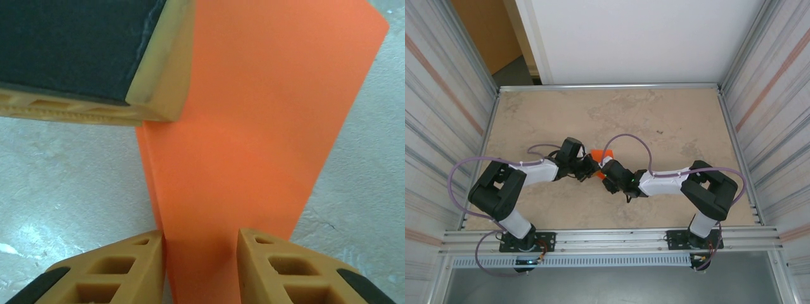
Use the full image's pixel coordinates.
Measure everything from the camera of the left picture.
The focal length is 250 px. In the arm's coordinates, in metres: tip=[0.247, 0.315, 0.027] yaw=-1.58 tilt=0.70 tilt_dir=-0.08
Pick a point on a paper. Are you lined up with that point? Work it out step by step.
Paper: at (253, 127)
Going straight down, the gripper lands at: (202, 239)
Gap right in the picture ≈ 0.023 m
Gap up in the picture ≈ 0.046 m
Picture right, in the arm's axes = (cos(yaw), sin(yaw)) = (cos(-1.58), sin(-1.58)) = (-0.009, -1.000)
Picture up, in the arm's axes = (-sin(yaw), cos(yaw)) = (1.000, -0.009)
Move = gap right × picture right + gap up × picture up = 0.023 × (-0.009, -1.000) + 0.046 × (1.000, -0.009) = (0.046, -0.023) m
New position = tip + move = (0.247, 0.315) + (0.046, -0.023) = (0.293, 0.292) m
Distance to move = √(0.046² + (-0.023)²) = 0.051 m
Lined up (within 0.02 m)? 0.051 ≥ 0.02, so no
